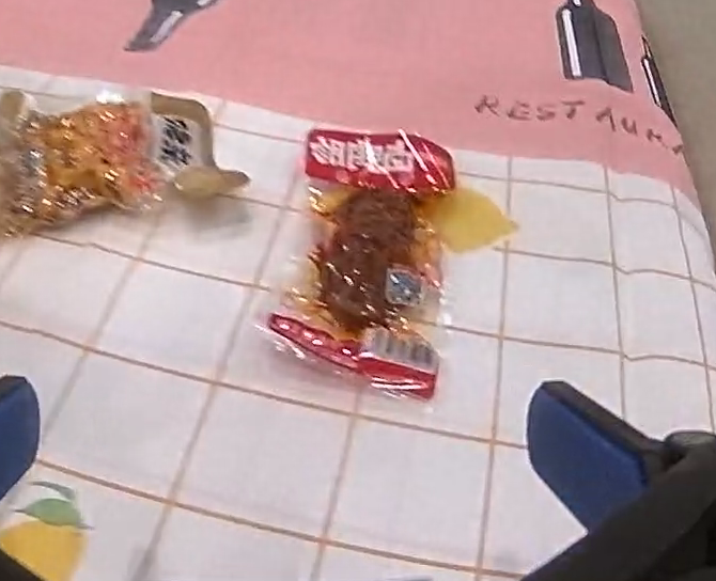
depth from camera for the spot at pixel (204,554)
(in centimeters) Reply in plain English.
The spot at pixel (204,554) is at a depth of 22.2 centimeters.
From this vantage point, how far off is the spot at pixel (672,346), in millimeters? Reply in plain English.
The spot at pixel (672,346) sits 301 millimeters from the camera.
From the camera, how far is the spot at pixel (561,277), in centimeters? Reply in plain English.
Measured from the camera, the spot at pixel (561,277) is 32.2 centimeters away.
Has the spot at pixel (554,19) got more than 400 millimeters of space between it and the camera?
yes
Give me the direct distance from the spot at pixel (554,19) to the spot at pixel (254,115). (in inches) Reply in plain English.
The vector from the spot at pixel (554,19) to the spot at pixel (254,115) has a length of 9.2 inches.
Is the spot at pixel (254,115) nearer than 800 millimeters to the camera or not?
yes
